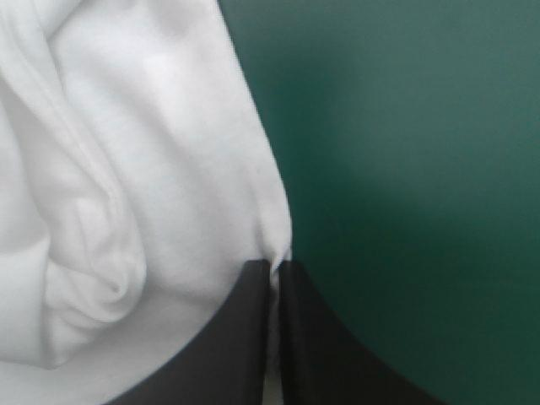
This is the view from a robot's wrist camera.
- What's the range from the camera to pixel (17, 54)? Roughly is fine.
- 4 inches
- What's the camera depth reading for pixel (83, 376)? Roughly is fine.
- 5 inches
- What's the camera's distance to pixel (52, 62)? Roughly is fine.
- 4 inches
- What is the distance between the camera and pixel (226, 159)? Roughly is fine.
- 4 inches
